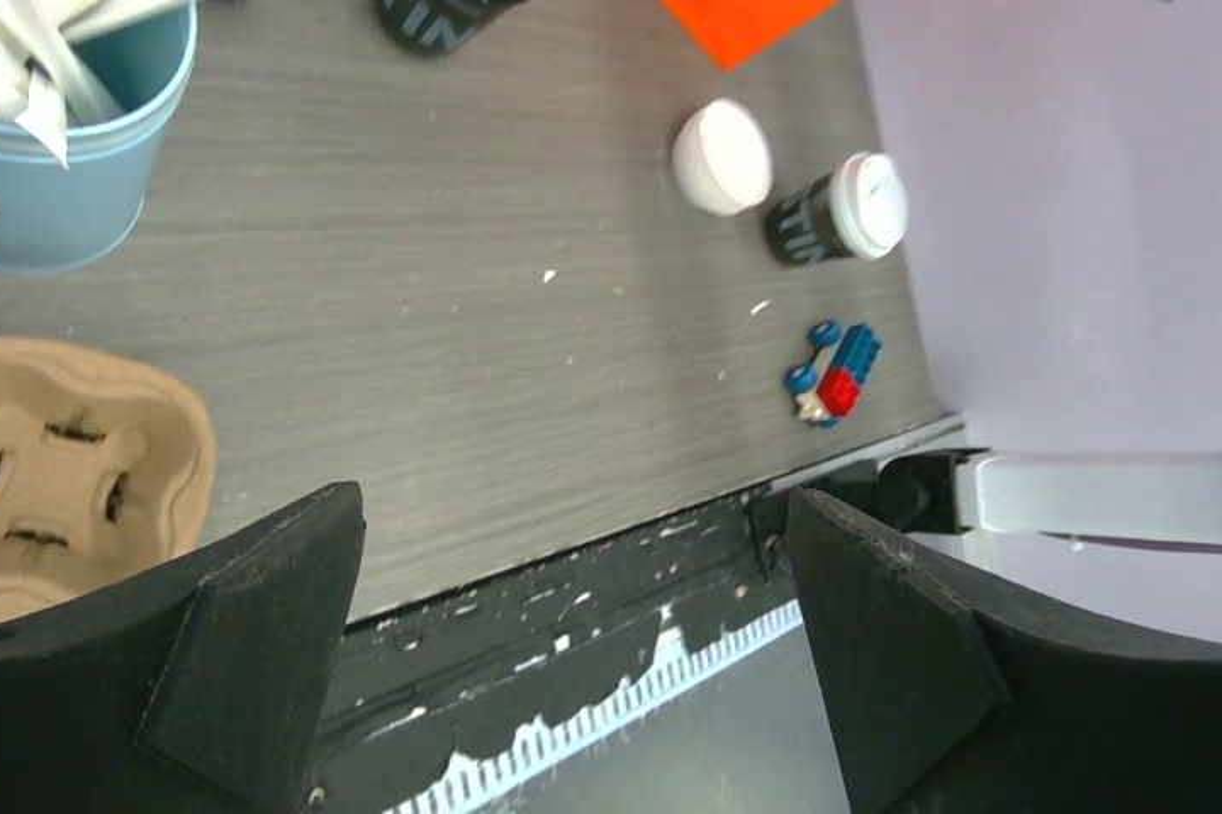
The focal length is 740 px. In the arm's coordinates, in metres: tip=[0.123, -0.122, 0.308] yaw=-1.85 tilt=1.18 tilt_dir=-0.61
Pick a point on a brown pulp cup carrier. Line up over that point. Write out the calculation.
Brown pulp cup carrier: at (43, 441)
Spot straight below the gripper: (229, 530)
Error right in the picture ≈ -0.085 m
Error up in the picture ≈ 0.034 m
Picture right, in the arm's axes = (cos(yaw), sin(yaw)) = (cos(-1.85), sin(-1.85)) = (-0.276, -0.961)
Picture up, in the arm's axes = (-sin(yaw), cos(yaw)) = (0.961, -0.276)
Move = error right * picture right + error up * picture up = -0.085 * (-0.276, -0.961) + 0.034 * (0.961, -0.276) = (0.056, 0.072) m
Target = tip + move = (0.123, -0.122) + (0.056, 0.072) = (0.179, -0.050) m
Distance to move = sqrt(0.056^2 + 0.072^2) = 0.091 m
Lined up before moving (within 0.02 m)? 0.091 >= 0.02, so no
